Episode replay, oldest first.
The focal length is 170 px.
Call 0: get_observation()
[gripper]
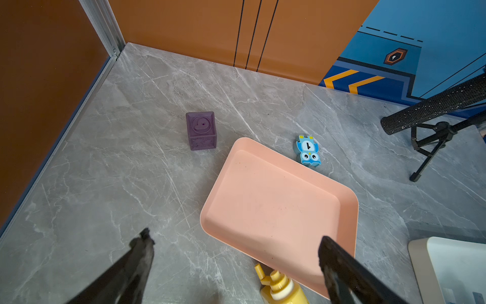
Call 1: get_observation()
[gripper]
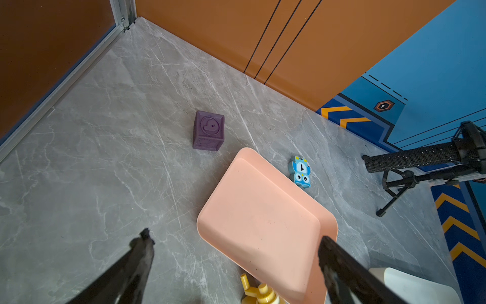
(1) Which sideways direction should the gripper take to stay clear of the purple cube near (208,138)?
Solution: Right
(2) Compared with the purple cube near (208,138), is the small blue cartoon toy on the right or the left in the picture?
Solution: Right
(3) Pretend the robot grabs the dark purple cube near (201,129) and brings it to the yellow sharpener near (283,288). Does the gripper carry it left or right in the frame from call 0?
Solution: Right
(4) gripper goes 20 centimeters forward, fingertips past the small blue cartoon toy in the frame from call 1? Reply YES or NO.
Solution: NO
